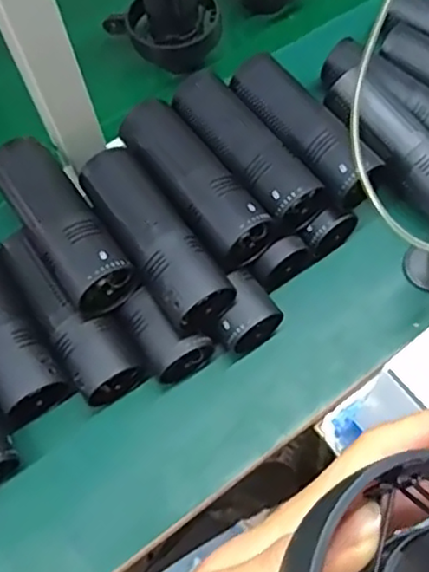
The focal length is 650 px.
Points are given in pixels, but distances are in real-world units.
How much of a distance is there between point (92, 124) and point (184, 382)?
23.4 cm

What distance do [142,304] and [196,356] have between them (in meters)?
0.064

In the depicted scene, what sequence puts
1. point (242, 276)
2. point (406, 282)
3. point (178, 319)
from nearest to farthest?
point (178, 319)
point (242, 276)
point (406, 282)

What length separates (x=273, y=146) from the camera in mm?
552

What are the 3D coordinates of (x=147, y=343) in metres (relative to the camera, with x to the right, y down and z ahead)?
(-0.053, 0.046, 0.532)

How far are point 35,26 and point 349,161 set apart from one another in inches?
10.20

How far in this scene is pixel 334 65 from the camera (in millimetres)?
648

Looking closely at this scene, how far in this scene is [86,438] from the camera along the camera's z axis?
554 mm

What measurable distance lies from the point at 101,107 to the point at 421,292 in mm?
435

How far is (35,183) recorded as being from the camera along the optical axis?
1.766ft

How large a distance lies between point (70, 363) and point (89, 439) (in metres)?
0.072

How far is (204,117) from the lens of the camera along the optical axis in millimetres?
563

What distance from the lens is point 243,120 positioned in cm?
56.8

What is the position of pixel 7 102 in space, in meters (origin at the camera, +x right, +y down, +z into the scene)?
(-0.264, -0.236, 0.850)

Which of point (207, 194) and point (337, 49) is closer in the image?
point (207, 194)

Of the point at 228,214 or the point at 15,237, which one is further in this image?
the point at 15,237

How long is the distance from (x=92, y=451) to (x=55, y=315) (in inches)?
4.60

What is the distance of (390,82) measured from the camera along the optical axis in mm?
632

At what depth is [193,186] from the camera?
52.9 cm

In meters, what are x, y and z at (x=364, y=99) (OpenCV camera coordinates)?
(0.139, -0.173, 0.584)

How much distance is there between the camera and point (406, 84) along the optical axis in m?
0.632

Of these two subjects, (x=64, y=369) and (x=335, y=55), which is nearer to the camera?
(x=64, y=369)

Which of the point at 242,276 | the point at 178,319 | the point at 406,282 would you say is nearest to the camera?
the point at 178,319
